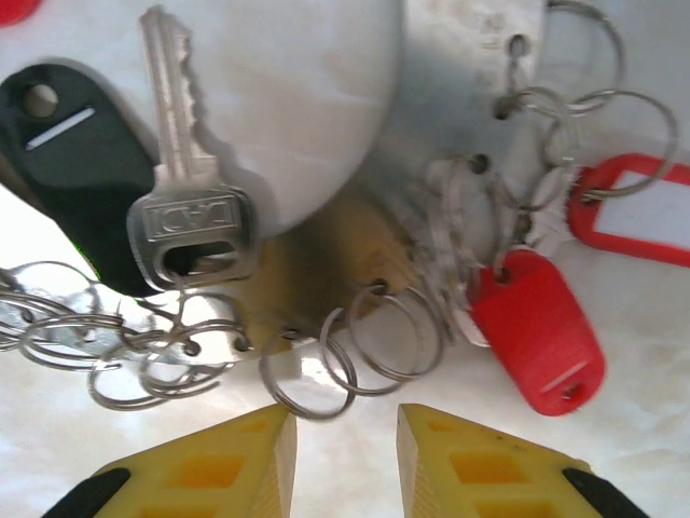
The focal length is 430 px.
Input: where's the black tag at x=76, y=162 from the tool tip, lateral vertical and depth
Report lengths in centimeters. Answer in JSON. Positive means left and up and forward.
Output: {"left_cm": 5.3, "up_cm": 5.5, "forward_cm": 1.3}
